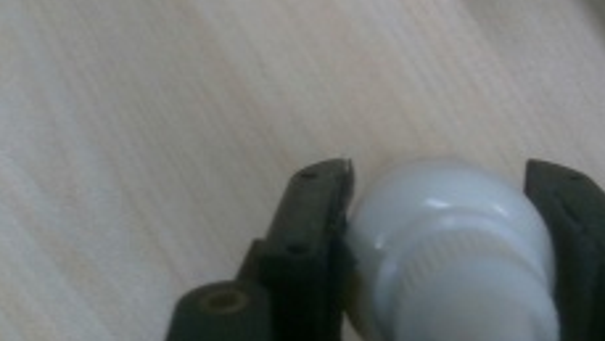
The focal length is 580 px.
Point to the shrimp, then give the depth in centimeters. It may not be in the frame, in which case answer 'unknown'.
unknown
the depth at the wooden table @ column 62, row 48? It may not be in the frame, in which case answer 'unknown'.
13.2 cm
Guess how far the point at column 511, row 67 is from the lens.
12.0 cm
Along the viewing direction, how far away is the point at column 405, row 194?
8.2 cm
